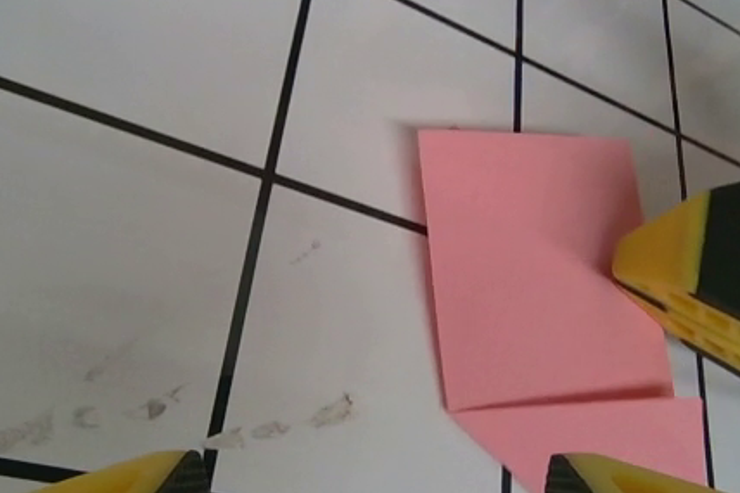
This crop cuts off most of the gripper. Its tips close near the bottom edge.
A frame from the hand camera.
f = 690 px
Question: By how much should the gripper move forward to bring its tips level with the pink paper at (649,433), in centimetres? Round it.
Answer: Approximately 13 cm

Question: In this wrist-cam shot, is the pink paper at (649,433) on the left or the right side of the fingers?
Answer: Right

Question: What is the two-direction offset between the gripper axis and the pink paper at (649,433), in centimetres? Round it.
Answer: Right 11 cm, then down 11 cm

